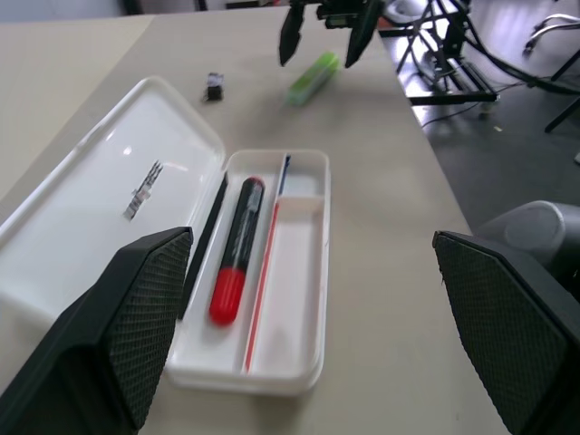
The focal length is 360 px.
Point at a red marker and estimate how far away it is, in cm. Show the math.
Position in the image: (234, 264)
Opposite edges: (225, 249), (250, 254)
Size in pixels = sqrt((250 - 225)^2 + (254 - 249)^2) = 25 px
Actual size: about 1.7 cm
Distance from the camera = focal length * actual size / size in pixels = 360 * 1.7 / 25 = 24.5 cm
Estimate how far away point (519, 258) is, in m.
0.074
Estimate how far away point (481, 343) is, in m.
0.077
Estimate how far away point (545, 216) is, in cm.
37.8
